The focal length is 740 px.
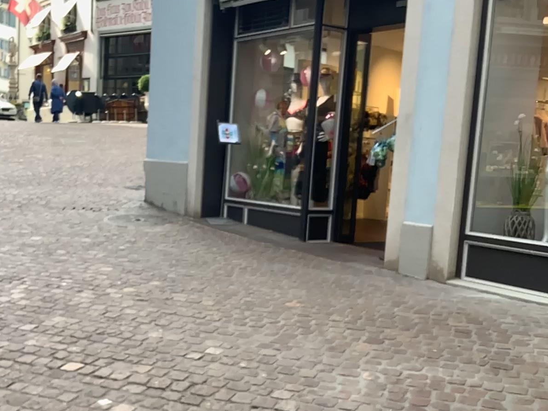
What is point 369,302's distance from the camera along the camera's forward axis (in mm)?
4757

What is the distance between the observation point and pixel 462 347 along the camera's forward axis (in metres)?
3.87

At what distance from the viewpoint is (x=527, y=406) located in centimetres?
312

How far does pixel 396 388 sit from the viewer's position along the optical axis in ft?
10.8

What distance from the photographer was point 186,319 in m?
4.28

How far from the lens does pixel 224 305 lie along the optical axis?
459 centimetres

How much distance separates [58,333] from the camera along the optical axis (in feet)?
13.1

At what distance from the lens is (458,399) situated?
3.19m
